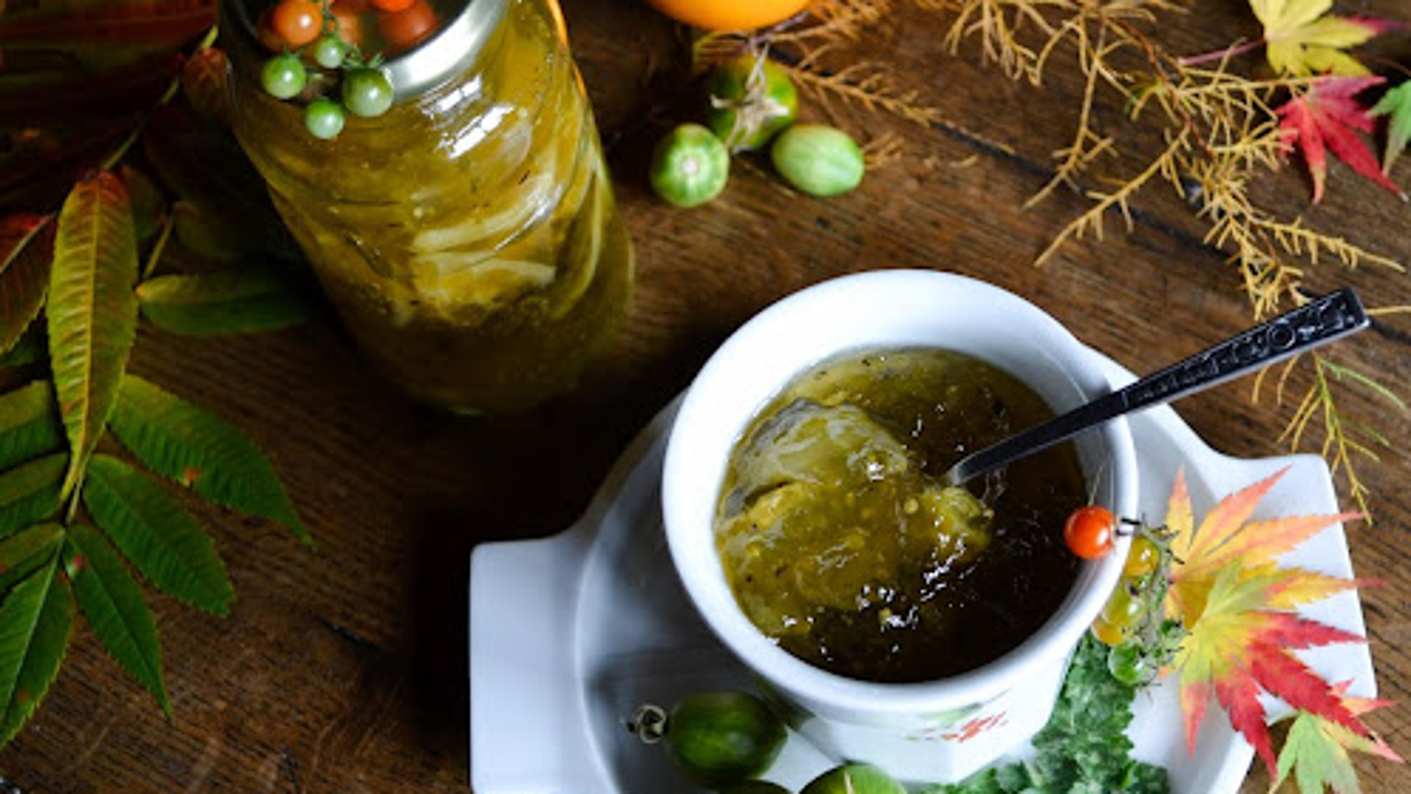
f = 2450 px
Guess the length of the green tomato near <715, 735>.
A) 3.9 centimetres
B) 1.9 centimetres
C) 2.7 centimetres
A
Could you tell me the width of the green tomato near <715, 735>?
A) 1.4 centimetres
B) 4.2 centimetres
C) 2.4 centimetres
D) 7.2 centimetres
C
Depth of the green tomato near <715, 735> from the viewer?
A) 127.4 centimetres
B) 60.8 centimetres
C) 558.4 centimetres
D) 266.7 centimetres
B
